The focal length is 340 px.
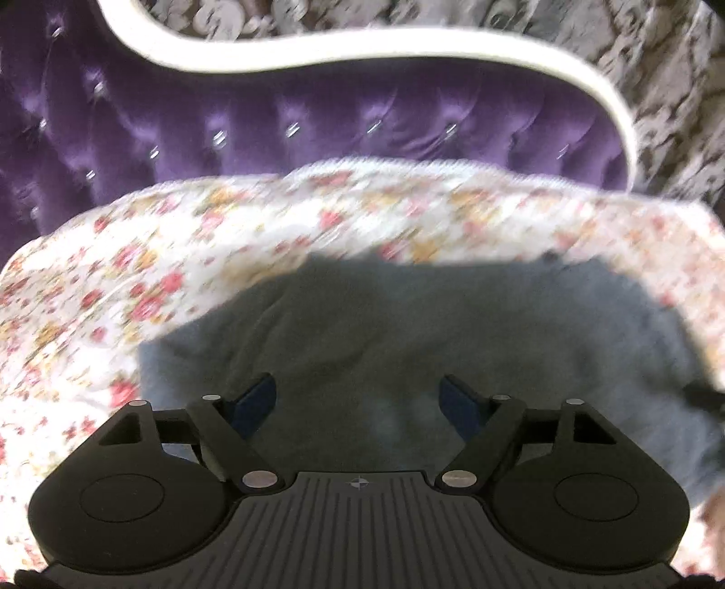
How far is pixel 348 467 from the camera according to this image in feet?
0.468

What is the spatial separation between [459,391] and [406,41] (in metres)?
0.381

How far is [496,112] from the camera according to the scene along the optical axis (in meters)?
0.336

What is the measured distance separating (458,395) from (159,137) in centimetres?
40.6

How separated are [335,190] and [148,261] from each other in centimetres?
18.5

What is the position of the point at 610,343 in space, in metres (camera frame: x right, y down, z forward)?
(0.185, 0.030, 0.194)

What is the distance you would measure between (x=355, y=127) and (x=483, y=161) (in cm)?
16.3

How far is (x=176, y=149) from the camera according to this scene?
0.329 m

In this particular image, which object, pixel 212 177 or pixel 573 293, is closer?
pixel 573 293

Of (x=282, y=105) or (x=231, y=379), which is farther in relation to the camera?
(x=282, y=105)

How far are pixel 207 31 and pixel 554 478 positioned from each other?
480mm

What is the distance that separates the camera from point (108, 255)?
0.252 metres

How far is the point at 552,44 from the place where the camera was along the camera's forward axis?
30.4 cm

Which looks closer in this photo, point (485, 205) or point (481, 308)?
point (481, 308)

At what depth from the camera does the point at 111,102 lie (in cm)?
26.5

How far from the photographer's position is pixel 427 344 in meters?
0.193

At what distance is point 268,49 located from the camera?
299 millimetres

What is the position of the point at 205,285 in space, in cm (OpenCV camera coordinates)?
(-11.1, -1.2, 23.0)

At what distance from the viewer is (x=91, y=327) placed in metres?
0.195

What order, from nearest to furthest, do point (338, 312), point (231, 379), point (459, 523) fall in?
1. point (459, 523)
2. point (231, 379)
3. point (338, 312)

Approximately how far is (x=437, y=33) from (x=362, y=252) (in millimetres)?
295

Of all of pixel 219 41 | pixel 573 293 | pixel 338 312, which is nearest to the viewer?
pixel 338 312

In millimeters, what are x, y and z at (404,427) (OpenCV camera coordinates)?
(23, 61, 157)
